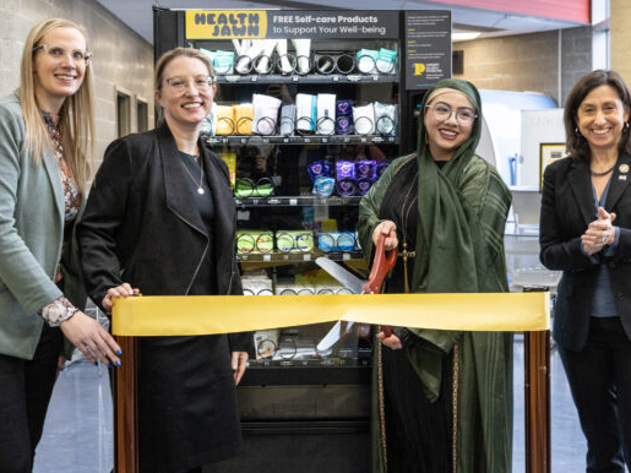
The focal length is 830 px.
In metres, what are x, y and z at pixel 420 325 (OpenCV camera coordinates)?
(0.26, 0.22, 2.01)

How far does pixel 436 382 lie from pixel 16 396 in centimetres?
124

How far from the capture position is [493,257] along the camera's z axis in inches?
104

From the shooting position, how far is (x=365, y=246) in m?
2.71

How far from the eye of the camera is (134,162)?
235 cm

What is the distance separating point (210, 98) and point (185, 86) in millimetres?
91

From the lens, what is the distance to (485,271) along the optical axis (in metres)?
2.63

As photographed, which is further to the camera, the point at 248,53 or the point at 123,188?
the point at 248,53

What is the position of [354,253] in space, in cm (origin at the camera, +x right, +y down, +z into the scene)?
(17, 7, 368)

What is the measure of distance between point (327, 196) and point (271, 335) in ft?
2.46

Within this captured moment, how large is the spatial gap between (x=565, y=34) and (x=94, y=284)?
449 inches

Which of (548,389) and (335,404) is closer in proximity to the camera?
(548,389)

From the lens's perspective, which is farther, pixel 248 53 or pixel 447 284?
pixel 248 53

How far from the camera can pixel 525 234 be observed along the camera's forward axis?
804 centimetres

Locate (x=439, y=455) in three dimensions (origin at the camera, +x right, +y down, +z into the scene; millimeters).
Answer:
(396, 700, 2658)

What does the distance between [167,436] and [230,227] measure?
0.63m

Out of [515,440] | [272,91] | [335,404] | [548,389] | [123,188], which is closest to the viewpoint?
[548,389]

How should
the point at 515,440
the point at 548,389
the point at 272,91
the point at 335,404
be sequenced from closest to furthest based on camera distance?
the point at 548,389 → the point at 335,404 → the point at 272,91 → the point at 515,440

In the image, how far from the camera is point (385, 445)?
2759mm

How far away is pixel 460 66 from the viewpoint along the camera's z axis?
13.4 m

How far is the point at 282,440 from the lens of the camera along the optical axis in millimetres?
3135

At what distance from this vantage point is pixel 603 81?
2.69 metres

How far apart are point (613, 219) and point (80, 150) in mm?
1636
